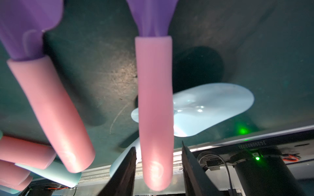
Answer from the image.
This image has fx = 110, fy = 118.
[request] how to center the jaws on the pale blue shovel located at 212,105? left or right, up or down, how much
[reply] right 39 mm; up 45 mm
